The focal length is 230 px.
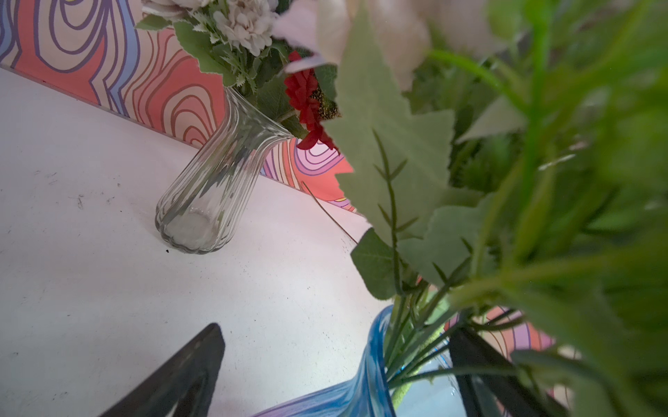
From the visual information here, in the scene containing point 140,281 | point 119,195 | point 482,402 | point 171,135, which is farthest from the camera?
point 171,135

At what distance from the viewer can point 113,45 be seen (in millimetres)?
380

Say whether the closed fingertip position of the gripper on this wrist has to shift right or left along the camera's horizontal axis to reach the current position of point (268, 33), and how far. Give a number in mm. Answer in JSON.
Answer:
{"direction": "left", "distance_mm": 50}

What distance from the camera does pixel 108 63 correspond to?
0.391 meters

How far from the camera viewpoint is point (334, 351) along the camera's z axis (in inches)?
14.58

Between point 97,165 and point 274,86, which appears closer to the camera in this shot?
point 274,86

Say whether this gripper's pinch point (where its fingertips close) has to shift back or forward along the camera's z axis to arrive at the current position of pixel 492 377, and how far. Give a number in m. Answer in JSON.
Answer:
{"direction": "back", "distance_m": 0.025}

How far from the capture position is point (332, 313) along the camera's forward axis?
42.4 cm

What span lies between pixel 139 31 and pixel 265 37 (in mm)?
376

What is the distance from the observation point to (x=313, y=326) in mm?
376

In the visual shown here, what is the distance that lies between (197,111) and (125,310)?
0.387m

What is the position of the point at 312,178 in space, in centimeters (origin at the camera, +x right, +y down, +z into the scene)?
(-6.8, -7.6, 72.2)

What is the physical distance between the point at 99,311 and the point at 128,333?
0.033 metres

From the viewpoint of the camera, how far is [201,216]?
0.987 feet

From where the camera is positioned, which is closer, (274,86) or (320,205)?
(274,86)

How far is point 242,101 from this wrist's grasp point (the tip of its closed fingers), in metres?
0.215

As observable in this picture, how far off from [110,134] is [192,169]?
20.8 centimetres

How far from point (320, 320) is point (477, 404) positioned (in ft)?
1.131

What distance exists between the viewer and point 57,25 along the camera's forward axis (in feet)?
1.132

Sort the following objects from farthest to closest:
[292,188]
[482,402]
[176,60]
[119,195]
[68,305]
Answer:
1. [292,188]
2. [176,60]
3. [119,195]
4. [68,305]
5. [482,402]

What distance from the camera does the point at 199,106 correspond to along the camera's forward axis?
48.4cm

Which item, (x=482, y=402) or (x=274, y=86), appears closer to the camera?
(x=482, y=402)

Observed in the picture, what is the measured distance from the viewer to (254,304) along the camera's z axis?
33.3 cm

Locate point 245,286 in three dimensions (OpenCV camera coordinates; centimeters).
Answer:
(-13.2, 11.2, 34.3)

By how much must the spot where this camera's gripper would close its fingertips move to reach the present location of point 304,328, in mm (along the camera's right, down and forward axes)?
(-47, 129, 268)

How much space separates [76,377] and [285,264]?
0.273m

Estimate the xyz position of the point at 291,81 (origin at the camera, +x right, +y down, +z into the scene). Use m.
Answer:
(-0.031, -0.082, 0.165)
